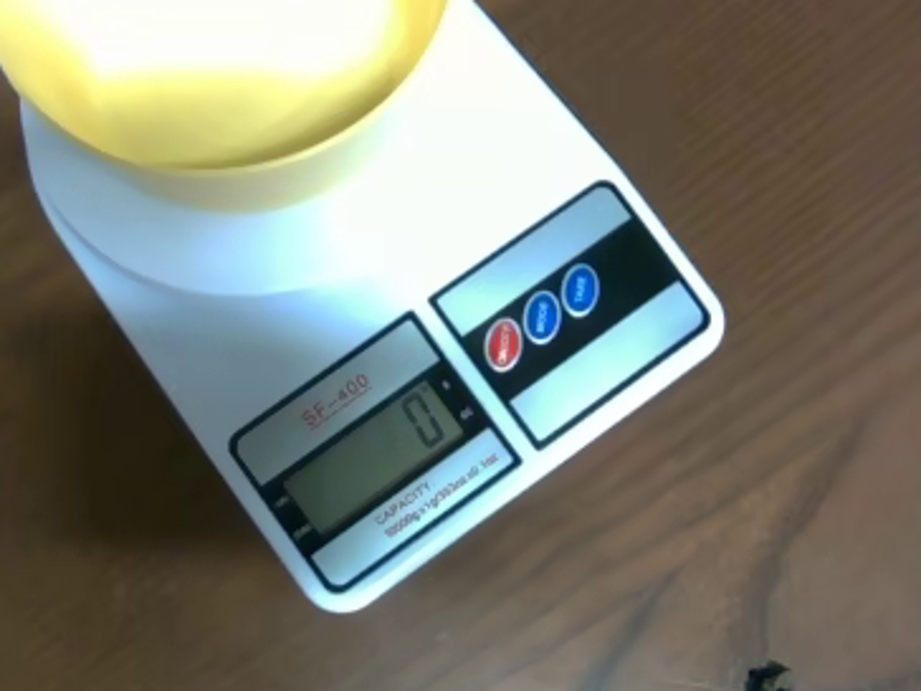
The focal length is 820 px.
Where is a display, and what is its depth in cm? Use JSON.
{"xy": [408, 434], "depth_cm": 24.0}
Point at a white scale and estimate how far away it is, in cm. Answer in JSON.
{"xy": [403, 332], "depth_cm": 24.2}
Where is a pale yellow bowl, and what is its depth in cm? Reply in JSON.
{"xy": [218, 87], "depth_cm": 23.8}
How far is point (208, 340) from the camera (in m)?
0.243
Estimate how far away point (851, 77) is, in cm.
27.4
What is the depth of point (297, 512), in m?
0.237
